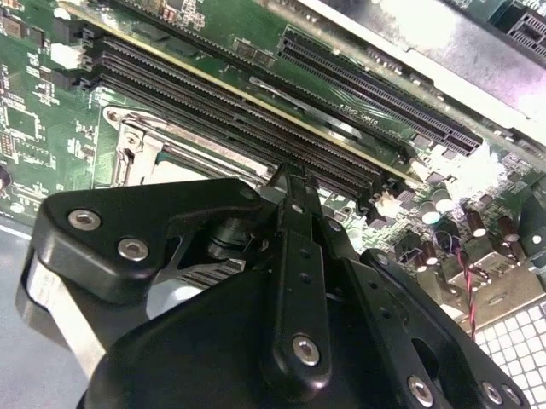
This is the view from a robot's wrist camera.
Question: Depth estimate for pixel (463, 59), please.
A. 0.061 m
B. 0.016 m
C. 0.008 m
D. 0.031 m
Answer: A

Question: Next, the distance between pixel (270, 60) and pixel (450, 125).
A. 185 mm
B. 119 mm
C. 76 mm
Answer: C

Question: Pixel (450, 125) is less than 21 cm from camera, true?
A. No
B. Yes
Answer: B

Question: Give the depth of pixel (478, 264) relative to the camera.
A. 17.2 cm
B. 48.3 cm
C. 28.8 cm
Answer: A

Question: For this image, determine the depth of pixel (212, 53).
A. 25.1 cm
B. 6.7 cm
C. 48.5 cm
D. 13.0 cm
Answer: D

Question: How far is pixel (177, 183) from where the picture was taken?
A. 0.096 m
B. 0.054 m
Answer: A

